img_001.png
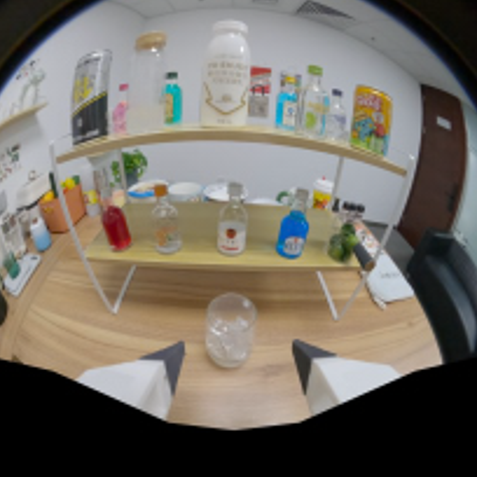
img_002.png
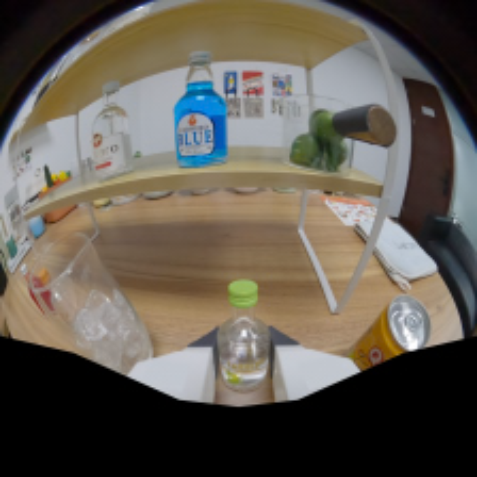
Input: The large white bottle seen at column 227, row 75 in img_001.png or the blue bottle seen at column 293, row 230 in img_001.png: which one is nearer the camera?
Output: large white bottle
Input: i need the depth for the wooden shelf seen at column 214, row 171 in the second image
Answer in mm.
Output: 109
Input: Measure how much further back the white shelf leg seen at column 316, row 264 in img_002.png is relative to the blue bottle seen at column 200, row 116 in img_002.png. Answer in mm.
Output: 163
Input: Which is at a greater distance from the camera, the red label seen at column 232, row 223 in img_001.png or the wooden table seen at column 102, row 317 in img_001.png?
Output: wooden table
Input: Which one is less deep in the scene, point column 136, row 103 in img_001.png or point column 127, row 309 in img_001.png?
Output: point column 136, row 103 in img_001.png
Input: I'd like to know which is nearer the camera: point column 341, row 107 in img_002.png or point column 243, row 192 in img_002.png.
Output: point column 341, row 107 in img_002.png
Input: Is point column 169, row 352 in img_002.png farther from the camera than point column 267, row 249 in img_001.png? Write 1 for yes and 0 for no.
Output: 0
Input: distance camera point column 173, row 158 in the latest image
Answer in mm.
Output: 182
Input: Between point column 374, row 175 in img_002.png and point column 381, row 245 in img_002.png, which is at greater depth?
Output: point column 374, row 175 in img_002.png
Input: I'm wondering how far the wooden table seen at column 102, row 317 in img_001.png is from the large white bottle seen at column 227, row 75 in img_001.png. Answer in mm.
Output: 465
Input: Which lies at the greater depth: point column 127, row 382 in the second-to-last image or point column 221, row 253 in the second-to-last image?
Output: point column 221, row 253 in the second-to-last image
